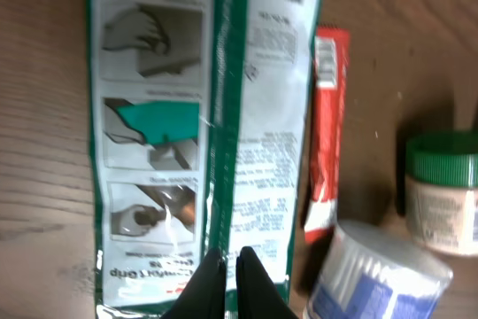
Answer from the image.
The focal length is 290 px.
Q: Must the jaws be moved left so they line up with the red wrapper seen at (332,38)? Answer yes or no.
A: No.
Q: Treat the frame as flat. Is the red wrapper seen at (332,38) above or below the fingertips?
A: In the frame, the red wrapper seen at (332,38) is above the fingertips.
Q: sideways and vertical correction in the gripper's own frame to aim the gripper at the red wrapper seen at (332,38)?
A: It's 7.0 centimeters right and 6.1 centimeters up.
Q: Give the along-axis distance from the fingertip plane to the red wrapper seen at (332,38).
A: About 14.1 centimeters.
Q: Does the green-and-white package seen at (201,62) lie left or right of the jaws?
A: I'm going with left.
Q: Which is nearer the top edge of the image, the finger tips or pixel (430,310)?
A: The finger tips are nearer the top of the image than pixel (430,310).
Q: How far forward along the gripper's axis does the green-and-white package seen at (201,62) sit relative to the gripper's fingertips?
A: Roughly 9.3 centimeters ahead of the tips.
